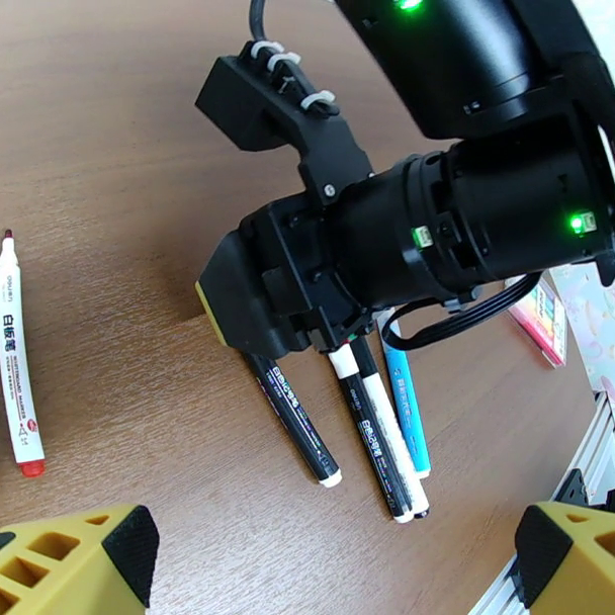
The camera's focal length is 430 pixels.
Input: Pulled directly away from the camera, would the blue pen at (408, 424) lead the way ahead of the white pen at (23, 426)?
Output: Yes
Input: Would a block dropped immediately to the image-left of the white pen at (23, 426) crowd the space between the white pen at (23, 426) and the blue pen at (408, 424)?
Output: No
Input: If a divider were set up midway between the black pen at (276, 387) and the blue pen at (408, 424), which compartment would the black pen at (276, 387) end up in, from the camera's view: left or right?
Output: Left
Input: Suppose the robot wants the white pen at (23, 426) dead centre in its view. Should it rotate the camera left or right?
Output: Left
Input: If the blue pen at (408, 424) and the white pen at (23, 426) swapped places, would the blue pen at (408, 424) end up farther from the camera than it is now?
Output: No
